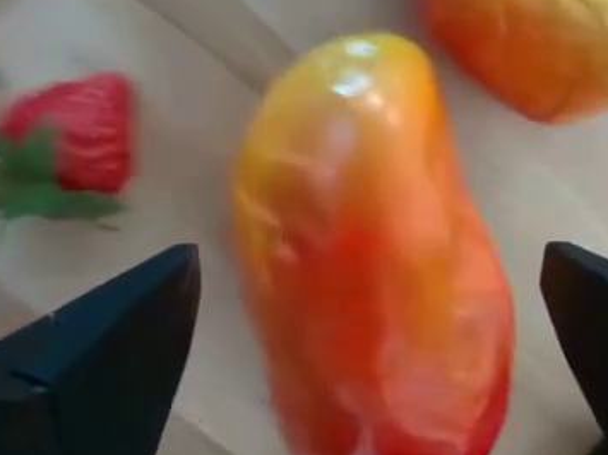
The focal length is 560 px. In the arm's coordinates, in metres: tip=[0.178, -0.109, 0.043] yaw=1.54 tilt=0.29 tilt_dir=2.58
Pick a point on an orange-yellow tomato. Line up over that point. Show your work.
Orange-yellow tomato: at (559, 17)
Where the gripper would land: (341, 223)
Error right in the picture: about 0.035 m
Error up in the picture: about 0.052 m
Picture right, in the arm's axes = (cos(yaw), sin(yaw)) = (cos(1.54), sin(1.54)) = (0.031, 1.000)
Picture up, in the arm's axes = (-sin(yaw), cos(yaw)) = (-1.000, 0.031)
Move = error right * picture right + error up * picture up = 0.035 * (0.031, 1.000) + 0.052 * (-1.000, 0.031) = (-0.051, 0.037) m
Target = tip + move = (0.178, -0.109) + (-0.051, 0.037) = (0.127, -0.072) m
Length of the move = sqrt((-0.051)^2 + 0.037^2) = 0.063 m
Lined up before moving (within 0.02 m)? 0.063 >= 0.02, so no
